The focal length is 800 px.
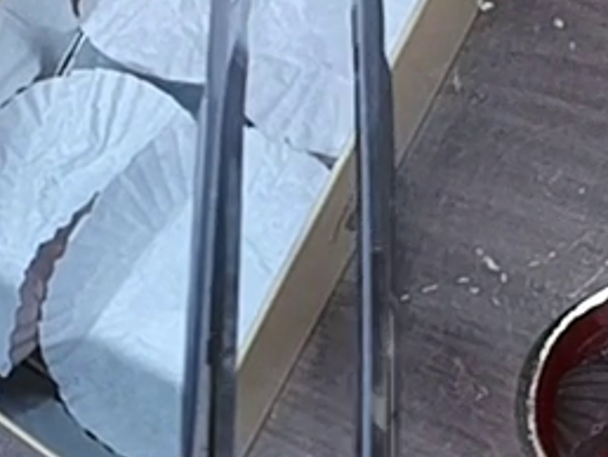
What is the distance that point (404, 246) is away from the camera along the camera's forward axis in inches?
8.77

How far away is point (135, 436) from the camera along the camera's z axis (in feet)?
0.747

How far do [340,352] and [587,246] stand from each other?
75 millimetres

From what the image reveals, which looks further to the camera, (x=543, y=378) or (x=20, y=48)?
(x=20, y=48)

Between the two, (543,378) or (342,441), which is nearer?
(543,378)

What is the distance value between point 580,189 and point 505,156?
0.075ft

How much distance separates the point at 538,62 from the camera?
0.219m

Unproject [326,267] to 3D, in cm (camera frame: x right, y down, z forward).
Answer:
(0.6, 1.0, 20.7)

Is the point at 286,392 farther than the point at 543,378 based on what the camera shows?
Yes

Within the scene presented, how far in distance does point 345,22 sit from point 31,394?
0.144 m

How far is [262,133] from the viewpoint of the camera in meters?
0.225

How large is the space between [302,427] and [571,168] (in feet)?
0.345

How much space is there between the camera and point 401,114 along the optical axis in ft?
0.668

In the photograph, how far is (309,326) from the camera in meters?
0.222

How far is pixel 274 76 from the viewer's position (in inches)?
8.99

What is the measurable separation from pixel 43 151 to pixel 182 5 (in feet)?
0.207

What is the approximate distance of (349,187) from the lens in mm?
191

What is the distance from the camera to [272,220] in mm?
225

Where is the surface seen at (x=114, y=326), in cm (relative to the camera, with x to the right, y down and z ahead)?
(-5.7, 2.9, 23.6)

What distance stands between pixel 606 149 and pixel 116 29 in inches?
5.99

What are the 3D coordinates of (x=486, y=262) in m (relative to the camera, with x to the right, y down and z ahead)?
(0.050, 0.009, 0.216)
